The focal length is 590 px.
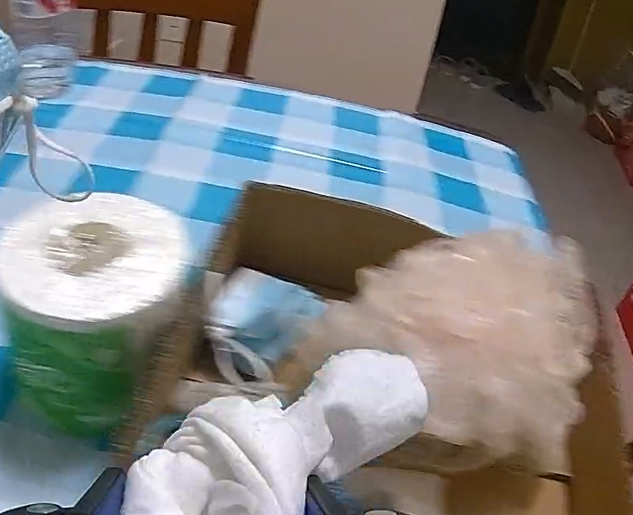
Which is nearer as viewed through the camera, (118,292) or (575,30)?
(118,292)

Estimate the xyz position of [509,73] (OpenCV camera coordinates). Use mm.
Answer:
(1314, -1244, 3697)

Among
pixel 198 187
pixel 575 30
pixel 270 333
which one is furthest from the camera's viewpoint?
pixel 575 30

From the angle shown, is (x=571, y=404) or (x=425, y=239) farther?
(x=425, y=239)

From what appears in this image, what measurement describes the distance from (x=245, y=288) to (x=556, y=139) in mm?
3059

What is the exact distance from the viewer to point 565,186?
2568mm

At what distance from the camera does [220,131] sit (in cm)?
60.7

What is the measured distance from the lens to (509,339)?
271 mm

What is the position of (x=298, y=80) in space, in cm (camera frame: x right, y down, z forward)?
(-5.1, -69.7, 226.1)

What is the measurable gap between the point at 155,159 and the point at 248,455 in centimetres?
45.9

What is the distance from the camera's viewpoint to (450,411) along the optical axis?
258 millimetres

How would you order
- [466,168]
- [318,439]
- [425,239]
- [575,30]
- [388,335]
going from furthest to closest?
[575,30], [466,168], [425,239], [388,335], [318,439]

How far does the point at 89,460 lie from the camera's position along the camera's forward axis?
0.969 feet

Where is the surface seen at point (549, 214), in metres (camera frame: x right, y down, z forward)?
(0.959, -0.198, 2.300)

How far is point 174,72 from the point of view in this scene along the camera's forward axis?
70.9cm

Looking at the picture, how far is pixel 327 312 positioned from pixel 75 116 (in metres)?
0.418

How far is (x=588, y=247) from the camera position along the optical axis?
7.170 feet

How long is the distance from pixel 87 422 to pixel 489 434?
20.9 centimetres

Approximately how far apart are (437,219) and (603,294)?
168.1 cm

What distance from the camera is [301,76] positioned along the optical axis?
224.8 cm

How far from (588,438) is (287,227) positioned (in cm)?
24.1

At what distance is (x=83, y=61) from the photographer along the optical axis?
0.702 m

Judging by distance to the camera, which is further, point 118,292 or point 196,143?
point 196,143
